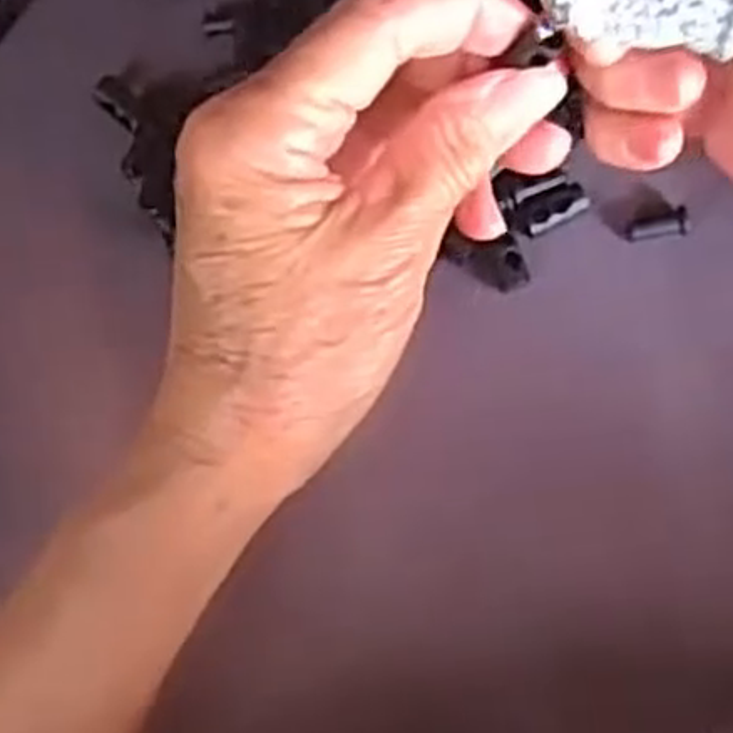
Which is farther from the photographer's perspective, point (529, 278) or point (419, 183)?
point (529, 278)

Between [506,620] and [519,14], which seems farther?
[506,620]

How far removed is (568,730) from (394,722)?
0.150 ft

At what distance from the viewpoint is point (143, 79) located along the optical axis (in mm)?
334

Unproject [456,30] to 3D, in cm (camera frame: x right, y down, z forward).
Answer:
(1.9, -7.2, 25.5)

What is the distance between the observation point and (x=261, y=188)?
0.246 m

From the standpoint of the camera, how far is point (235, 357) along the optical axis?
9.95 inches

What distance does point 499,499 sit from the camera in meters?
0.312

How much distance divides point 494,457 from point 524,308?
0.138 ft

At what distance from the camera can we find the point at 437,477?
1.028ft

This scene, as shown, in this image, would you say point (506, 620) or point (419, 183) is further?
point (506, 620)

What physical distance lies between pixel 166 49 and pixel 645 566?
198 mm

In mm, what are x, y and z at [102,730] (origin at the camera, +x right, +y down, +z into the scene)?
(-64, 88, 269)

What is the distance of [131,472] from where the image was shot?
0.263 m

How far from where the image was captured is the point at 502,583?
0.309 metres

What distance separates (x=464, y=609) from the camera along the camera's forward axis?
30.9 cm

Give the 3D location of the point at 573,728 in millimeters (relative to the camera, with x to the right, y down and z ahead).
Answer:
(54, 95, 302)

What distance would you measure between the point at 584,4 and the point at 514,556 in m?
0.141

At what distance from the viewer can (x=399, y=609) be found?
1.017 ft

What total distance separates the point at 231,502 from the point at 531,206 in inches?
4.79

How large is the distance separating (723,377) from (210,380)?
0.468 feet
